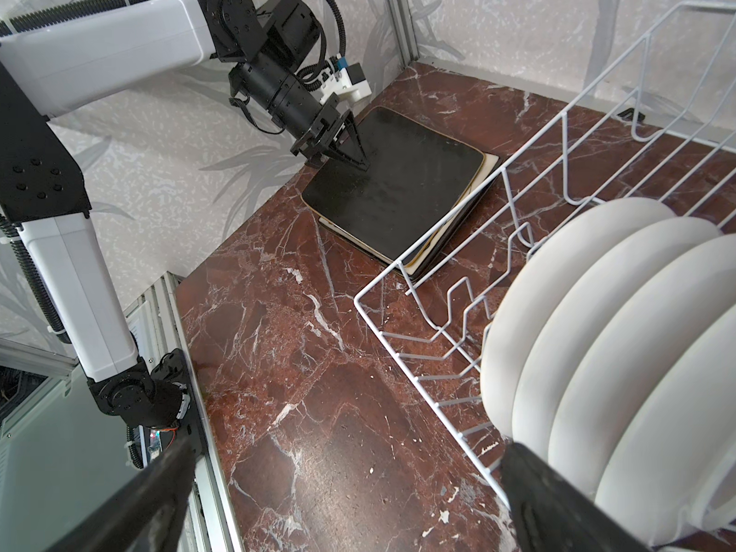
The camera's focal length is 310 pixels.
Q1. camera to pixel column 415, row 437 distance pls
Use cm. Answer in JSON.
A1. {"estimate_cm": 35.2}

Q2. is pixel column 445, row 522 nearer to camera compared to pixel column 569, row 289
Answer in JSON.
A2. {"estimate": false}

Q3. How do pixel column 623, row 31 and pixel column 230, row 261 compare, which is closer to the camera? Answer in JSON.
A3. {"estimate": "pixel column 623, row 31"}

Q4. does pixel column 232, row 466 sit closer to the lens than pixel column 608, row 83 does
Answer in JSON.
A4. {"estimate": true}

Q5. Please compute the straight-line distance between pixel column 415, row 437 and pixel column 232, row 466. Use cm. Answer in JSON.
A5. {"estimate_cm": 25.6}

